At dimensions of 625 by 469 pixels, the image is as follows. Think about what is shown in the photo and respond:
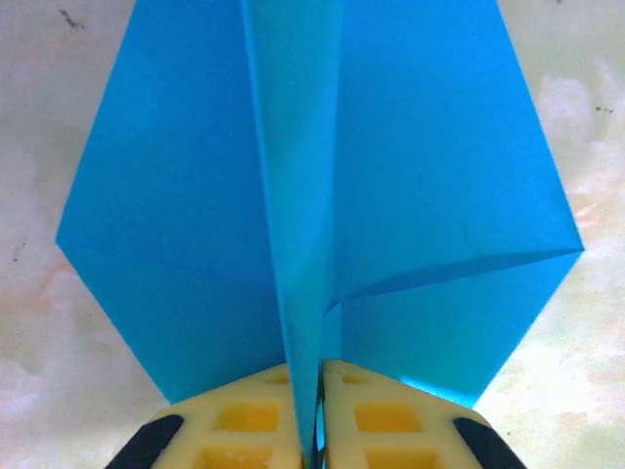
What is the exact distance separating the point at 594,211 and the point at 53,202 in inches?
5.19

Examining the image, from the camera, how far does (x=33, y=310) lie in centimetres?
9.0

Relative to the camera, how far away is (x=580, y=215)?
98mm

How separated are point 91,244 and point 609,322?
133 mm

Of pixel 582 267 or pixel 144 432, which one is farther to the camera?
pixel 582 267

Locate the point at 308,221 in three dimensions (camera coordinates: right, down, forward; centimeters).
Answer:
(-0.1, -0.3, 8.9)

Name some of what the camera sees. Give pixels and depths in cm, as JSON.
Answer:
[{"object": "teal-blue paper plane", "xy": [410, 176], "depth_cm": 8.9}]

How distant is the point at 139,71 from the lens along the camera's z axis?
0.257ft

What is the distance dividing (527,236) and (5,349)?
5.10 inches

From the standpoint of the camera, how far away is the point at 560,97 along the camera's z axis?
9.1cm

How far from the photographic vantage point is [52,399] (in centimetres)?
9.5

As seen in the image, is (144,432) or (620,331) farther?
(620,331)

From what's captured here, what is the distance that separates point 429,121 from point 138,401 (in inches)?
3.90

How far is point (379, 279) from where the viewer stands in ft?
0.299

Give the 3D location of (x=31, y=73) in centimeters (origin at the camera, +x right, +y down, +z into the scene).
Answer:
(-6.0, -3.4, 8.1)

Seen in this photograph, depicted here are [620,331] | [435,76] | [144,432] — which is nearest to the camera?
[144,432]

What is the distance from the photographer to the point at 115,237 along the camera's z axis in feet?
0.263

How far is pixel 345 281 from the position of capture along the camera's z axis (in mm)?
92
